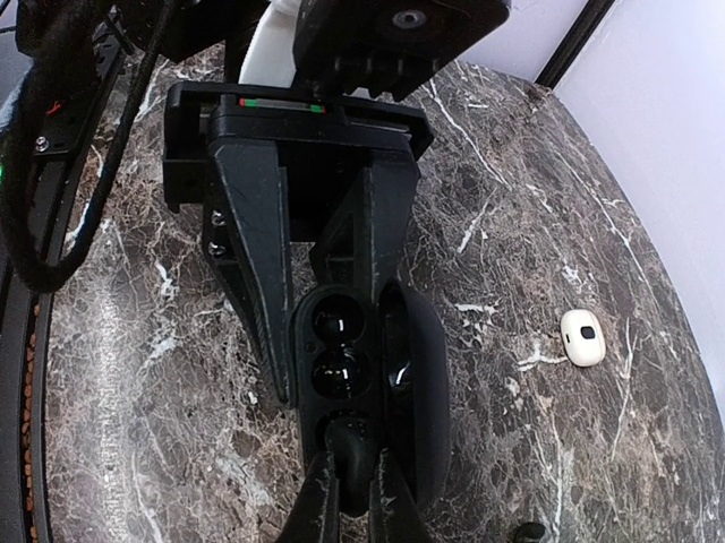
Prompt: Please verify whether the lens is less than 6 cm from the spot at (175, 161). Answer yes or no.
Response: No

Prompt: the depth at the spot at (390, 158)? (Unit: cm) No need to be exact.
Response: 13 cm

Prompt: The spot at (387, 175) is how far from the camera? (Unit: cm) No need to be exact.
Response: 13 cm

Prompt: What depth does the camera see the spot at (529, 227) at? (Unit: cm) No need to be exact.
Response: 38 cm

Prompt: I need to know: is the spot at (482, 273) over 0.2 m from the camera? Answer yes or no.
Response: Yes

